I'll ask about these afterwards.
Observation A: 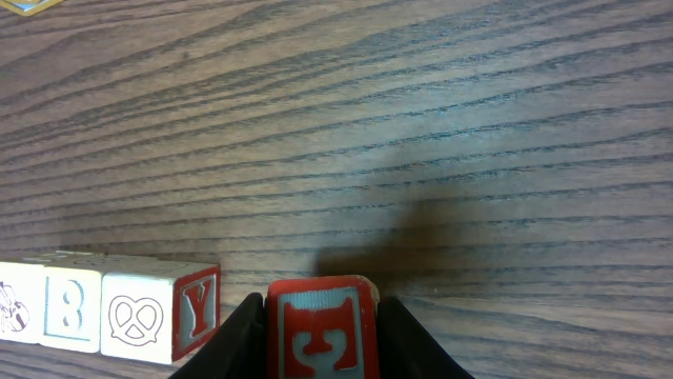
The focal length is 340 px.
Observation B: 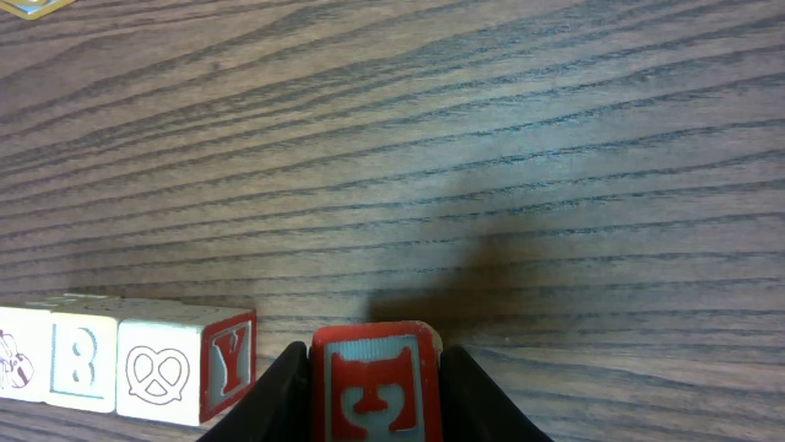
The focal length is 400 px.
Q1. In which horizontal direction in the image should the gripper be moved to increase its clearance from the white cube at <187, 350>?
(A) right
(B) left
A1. A

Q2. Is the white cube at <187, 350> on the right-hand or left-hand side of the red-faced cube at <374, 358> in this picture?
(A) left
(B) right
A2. A

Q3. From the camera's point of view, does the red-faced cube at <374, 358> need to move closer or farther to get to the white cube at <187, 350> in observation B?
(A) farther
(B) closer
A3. A

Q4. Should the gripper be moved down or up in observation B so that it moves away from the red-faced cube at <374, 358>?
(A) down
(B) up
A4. A

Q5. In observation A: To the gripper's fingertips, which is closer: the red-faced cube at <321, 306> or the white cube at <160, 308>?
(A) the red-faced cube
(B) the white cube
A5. A

